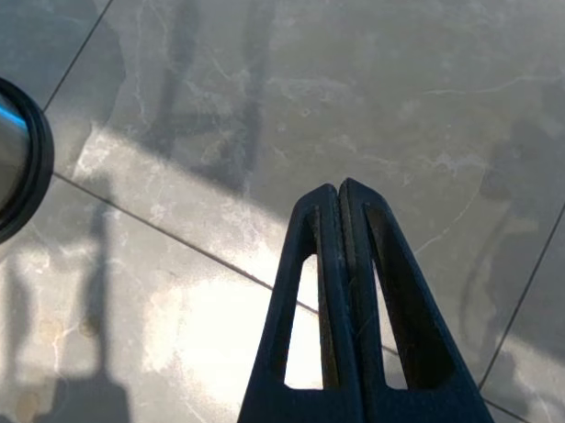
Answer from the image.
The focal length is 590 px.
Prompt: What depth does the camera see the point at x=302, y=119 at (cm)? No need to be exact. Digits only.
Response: 68

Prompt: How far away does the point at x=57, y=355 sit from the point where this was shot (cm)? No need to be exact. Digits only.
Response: 65

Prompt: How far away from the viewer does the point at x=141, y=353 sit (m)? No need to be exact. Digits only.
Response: 0.64

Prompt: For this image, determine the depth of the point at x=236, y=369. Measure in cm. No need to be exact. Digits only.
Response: 63

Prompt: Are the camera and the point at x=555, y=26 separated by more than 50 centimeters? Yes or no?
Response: yes

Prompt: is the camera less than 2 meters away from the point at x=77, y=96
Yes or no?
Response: yes

